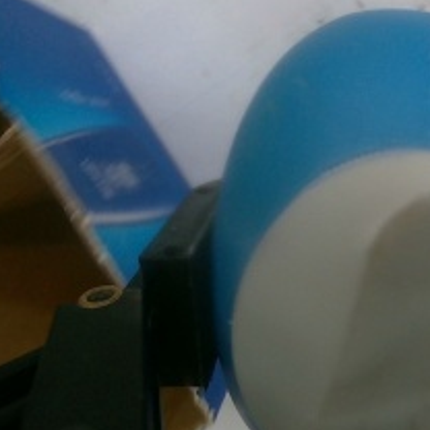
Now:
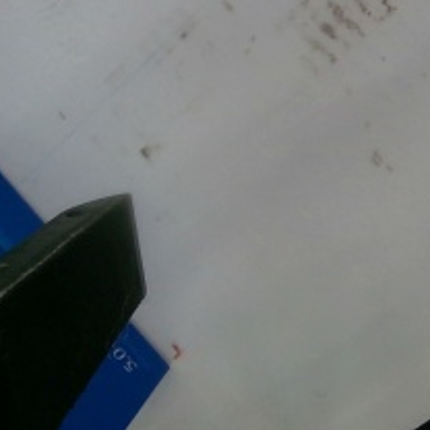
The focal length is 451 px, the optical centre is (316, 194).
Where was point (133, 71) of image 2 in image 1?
[273, 44]
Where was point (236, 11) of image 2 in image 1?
[365, 8]
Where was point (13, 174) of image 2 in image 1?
[153, 118]
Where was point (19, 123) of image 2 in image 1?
[167, 75]
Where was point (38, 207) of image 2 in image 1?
[170, 148]
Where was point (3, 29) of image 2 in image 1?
out of view
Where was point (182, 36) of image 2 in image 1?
[319, 22]
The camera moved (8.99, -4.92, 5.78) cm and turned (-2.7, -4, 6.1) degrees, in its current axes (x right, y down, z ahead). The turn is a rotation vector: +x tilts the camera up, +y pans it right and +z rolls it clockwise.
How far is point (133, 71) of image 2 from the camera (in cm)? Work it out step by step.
Same point in image 1: (273, 44)
Lens distortion: small
Corrected for the turn = (273, 44) rotated by (2.7, 4, -6.1) degrees = (287, 25)
Parallax in x = 287 − 133 = 154 px
Pixels from centre = 287 − 316 = -29 px
Depth = (focal length × move right − pixels from centre × move ahead) ÷ parallax = (451 × 8.99 − (-29) × 5.78) ÷ 154 = (4054.49 − (-167.62)) ÷ 154 = 4222.11 ÷ 154 = 27.4 cm
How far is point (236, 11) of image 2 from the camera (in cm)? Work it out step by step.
Same point in image 1: (365, 8)
Lens distortion: small
Corrected for the turn = (365, 8) rotated by (2.7, 4, -6.1) degrees = (377, -25)
Parallax in x = 377 − 236 = 141 px
Pixels from centre = 377 − 316 = 61 px
Depth = (focal length × move right − pixels from centre × move ahead) ÷ parallax = (451 × 8.99 − 61 × 5.78) ÷ 141 = (4054.49 − 352.58) ÷ 141 = 3701.91 ÷ 141 = 26.3 cm
